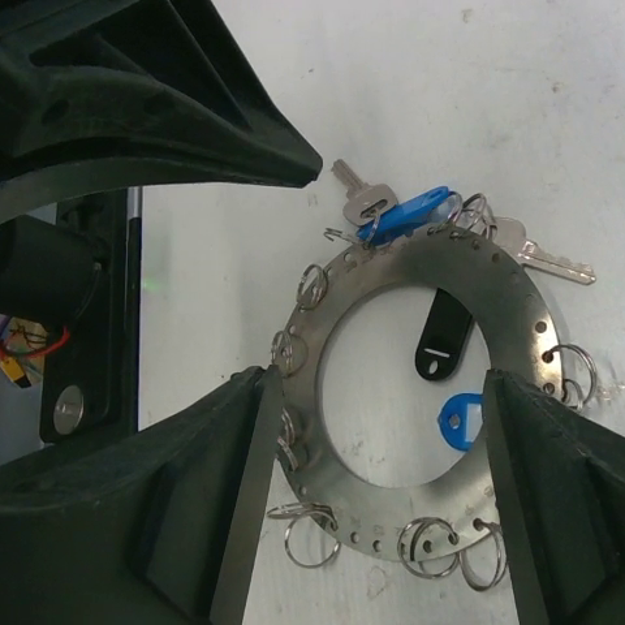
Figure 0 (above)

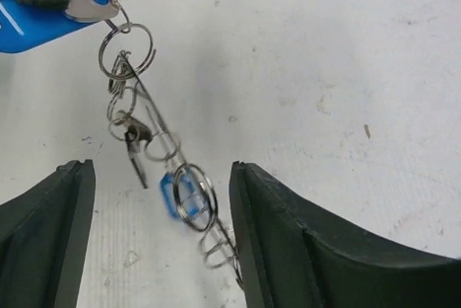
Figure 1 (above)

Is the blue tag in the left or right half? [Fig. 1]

Left.

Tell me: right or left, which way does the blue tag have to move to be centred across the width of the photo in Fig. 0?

Left.

